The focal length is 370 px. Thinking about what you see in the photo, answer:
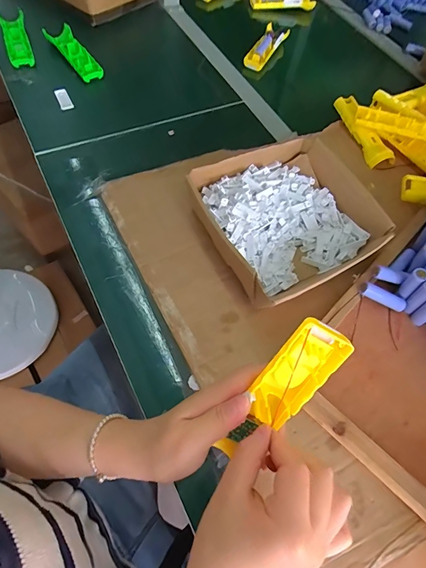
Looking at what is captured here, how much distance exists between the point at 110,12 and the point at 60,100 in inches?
11.63

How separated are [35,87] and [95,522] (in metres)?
0.69

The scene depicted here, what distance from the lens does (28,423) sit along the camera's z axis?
339 mm

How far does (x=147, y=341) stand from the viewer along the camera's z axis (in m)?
0.46

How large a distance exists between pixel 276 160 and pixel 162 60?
0.38 m

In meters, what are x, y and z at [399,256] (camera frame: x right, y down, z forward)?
(0.268, -0.039, 0.525)

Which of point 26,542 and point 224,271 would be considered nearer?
point 26,542

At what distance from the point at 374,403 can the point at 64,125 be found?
0.64 m

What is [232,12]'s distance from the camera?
1.02m

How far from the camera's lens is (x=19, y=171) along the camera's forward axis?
1.10 meters

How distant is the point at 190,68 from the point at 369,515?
0.79 m

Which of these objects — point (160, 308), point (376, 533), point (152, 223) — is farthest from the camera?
point (152, 223)

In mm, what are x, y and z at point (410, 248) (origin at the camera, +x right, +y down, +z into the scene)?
(286, -51, 531)

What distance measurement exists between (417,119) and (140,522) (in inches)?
30.57

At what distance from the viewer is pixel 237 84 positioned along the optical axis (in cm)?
72.5

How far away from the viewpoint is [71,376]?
1.847 feet

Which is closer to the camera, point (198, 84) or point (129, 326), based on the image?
point (129, 326)

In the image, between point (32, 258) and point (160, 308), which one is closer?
point (160, 308)

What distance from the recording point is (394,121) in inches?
25.53

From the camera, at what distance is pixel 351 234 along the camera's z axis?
20.74 inches

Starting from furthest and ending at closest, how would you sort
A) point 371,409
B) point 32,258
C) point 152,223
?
point 32,258 → point 152,223 → point 371,409

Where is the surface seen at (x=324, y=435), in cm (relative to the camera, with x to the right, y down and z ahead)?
(12.3, 16.8, 40.4)

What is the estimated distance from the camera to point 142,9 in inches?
33.11
